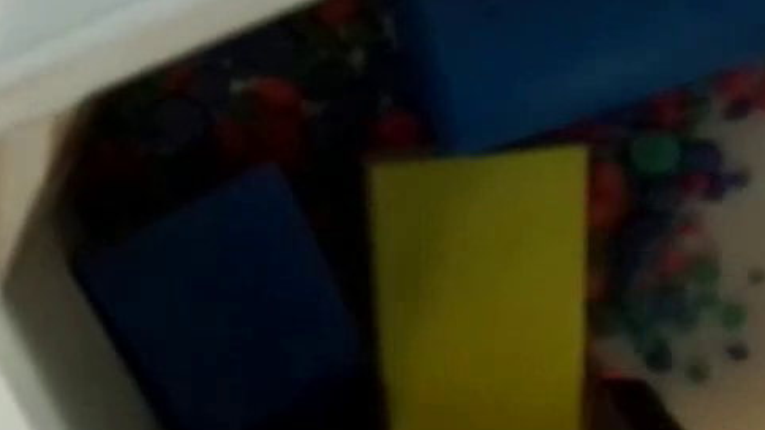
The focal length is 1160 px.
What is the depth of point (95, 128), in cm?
16.7
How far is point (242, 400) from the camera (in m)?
0.16
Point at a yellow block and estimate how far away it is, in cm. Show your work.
Pixel: (474, 215)
Opposite edges: (380, 355), (582, 348)
Span in pixels = √((582 − 380)² + (355 − 348)²) = 202 px
Physical span ≈ 2.8 cm
Distance = focal length × physical span ÷ span in pixels = 1160 × 2.8 ÷ 202 = 16.1 cm
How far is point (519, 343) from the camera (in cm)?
15.8
